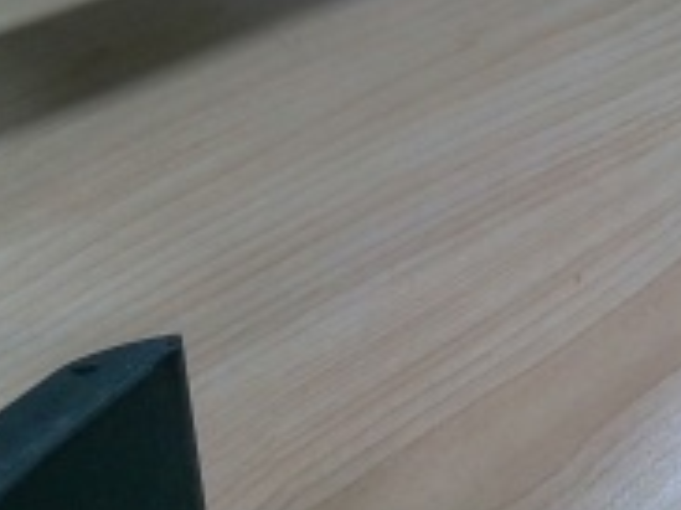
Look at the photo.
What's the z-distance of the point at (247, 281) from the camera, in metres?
~0.197 metres

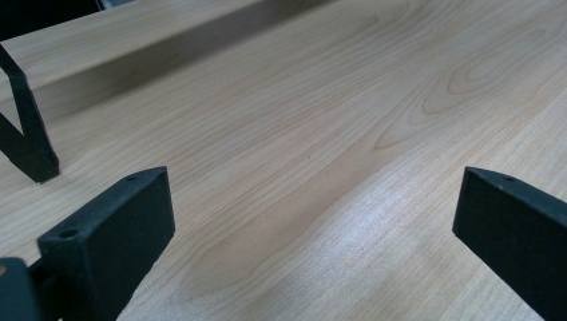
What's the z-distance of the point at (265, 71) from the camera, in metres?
~0.249 metres

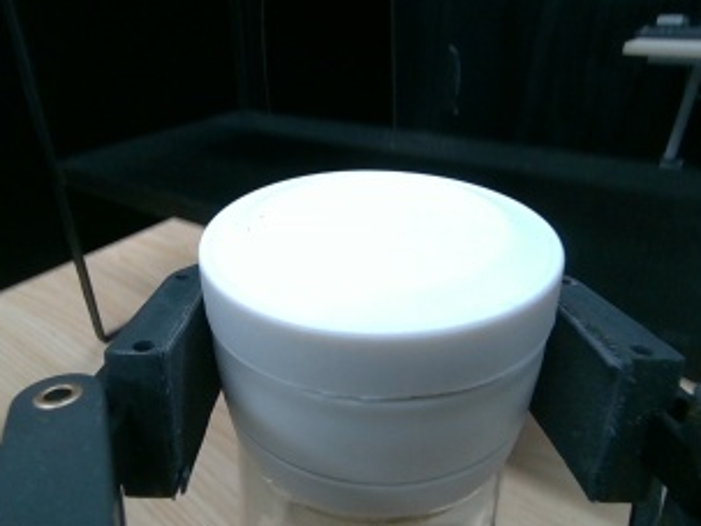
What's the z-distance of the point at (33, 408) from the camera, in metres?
~0.062 metres

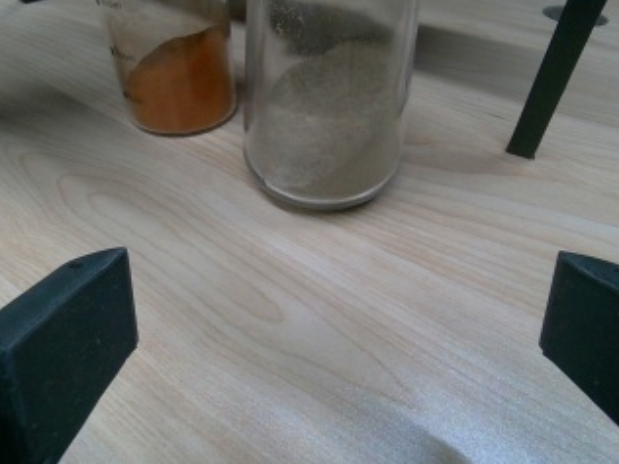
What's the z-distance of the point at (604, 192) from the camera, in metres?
~0.179 metres

